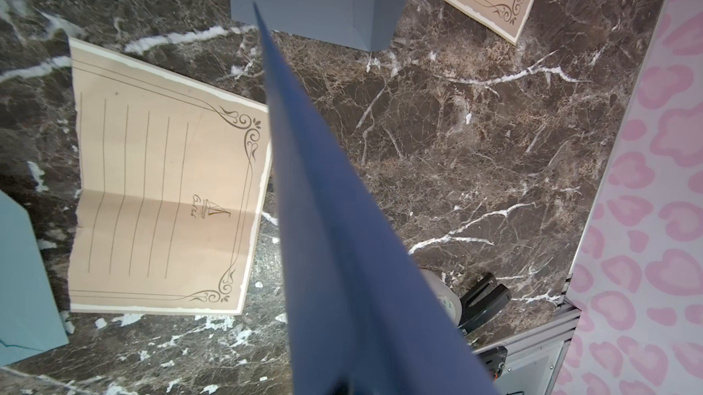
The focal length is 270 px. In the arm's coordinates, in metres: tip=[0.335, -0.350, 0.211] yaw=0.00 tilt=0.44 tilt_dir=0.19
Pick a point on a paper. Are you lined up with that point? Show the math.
Paper: at (176, 139)
Spot straight below the gripper: (288, 206)
Gap right in the picture ≈ -0.077 m
Gap up in the picture ≈ 0.062 m
Picture right, in the arm's axes = (cos(yaw), sin(yaw)) = (cos(0.00), sin(0.00)) = (1.000, 0.000)
Picture up, in the arm's axes = (-sin(yaw), cos(yaw)) = (0.000, 1.000)
Move = gap right × picture right + gap up × picture up = -0.077 × (1.000, 0.000) + 0.062 × (0.000, 1.000) = (-0.077, 0.062) m
Goal = tip + move = (0.335, -0.350) + (-0.077, 0.062) = (0.258, -0.288) m
Length of the move = √((-0.077)² + 0.062²) = 0.099 m
Lined up (within 0.02 m)? 0.099 ≥ 0.02, so no
